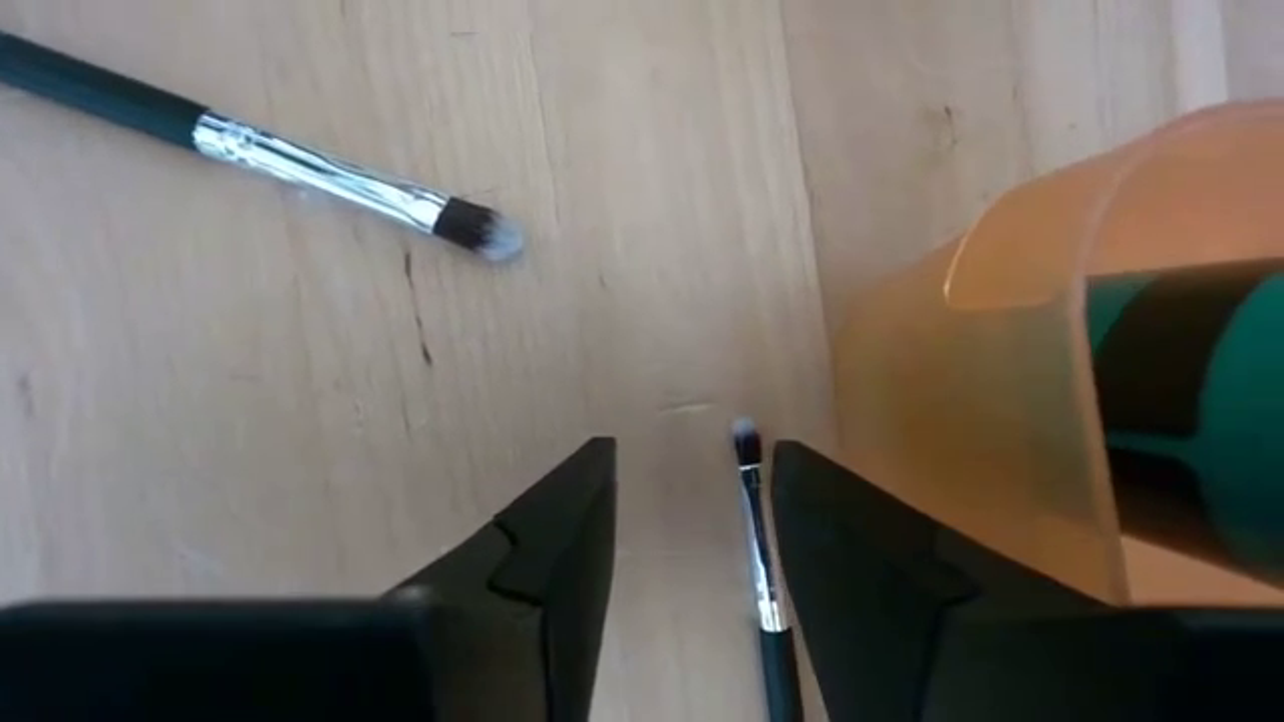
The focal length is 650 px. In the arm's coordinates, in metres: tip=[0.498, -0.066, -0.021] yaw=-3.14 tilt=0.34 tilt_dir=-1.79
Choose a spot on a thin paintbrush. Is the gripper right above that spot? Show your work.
Thin paintbrush: at (43, 71)
Spot straight below the gripper: (701, 466)
Offset right in the image ~ -0.092 m
Offset up in the image ~ 0.056 m
Image right, in the arm's axes = (cos(yaw), sin(yaw)) = (cos(-3.14), sin(-3.14)) = (-1.000, -0.002)
Image up, in the arm's axes = (-sin(yaw), cos(yaw)) = (0.002, -1.000)
Move = offset right * image right + offset up * image up = -0.092 * (-1.000, -0.002) + 0.056 * (0.002, -1.000) = (0.092, -0.056) m
Goal = tip + move = (0.498, -0.066) + (0.092, -0.056) = (0.590, -0.122) m
Distance to move = sqrt(0.092**2 + (-0.056)**2) = 0.108 m
Lined up (within 0.02 m)? 0.108 >= 0.02, so no
